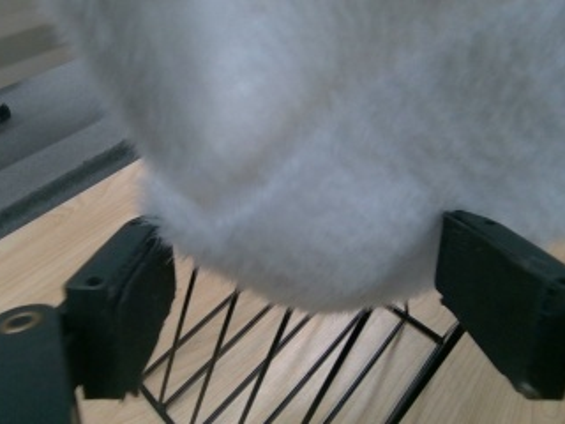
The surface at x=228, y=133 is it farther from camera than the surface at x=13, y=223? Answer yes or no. No
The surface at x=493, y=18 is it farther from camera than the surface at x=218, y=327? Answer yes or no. No
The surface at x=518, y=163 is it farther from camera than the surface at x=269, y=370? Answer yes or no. No
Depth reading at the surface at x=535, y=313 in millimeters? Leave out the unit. 70
